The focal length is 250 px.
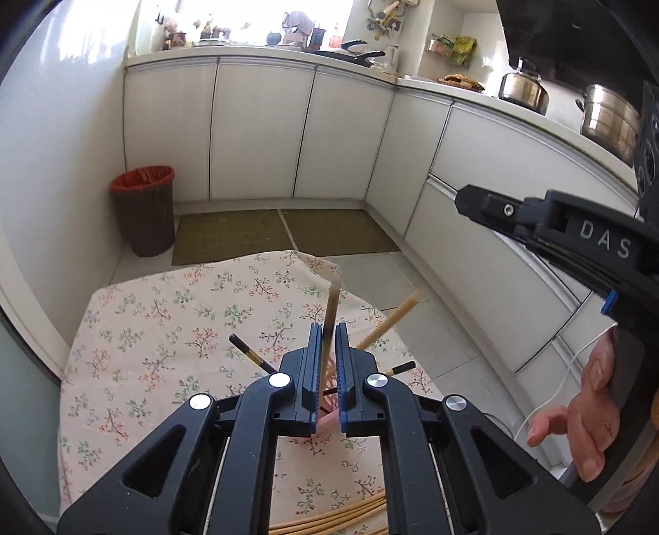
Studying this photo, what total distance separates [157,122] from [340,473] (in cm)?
120.6

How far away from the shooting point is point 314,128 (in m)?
1.010

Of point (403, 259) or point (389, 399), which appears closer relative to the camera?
point (389, 399)

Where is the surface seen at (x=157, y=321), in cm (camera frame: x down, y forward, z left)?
(9.0, 35.5, 29.3)

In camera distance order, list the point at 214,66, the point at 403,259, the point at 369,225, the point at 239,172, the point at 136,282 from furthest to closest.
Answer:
the point at 369,225 → the point at 403,259 → the point at 239,172 → the point at 214,66 → the point at 136,282

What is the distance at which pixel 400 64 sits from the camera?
1213 millimetres

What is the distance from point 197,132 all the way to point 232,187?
12.35 inches

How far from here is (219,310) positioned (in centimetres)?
40.6

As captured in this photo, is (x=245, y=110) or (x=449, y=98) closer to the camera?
(x=449, y=98)

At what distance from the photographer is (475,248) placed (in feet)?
2.466

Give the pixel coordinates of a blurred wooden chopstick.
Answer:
[331,313]

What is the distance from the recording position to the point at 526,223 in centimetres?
8.4

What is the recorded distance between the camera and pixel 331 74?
0.851m

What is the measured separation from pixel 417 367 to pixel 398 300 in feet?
1.748

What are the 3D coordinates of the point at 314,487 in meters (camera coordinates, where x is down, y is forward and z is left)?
(0.269, 0.226, 0.018)

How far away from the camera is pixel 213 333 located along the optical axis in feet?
1.220

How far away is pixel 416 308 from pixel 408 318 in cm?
6.9

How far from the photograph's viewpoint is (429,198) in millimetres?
926
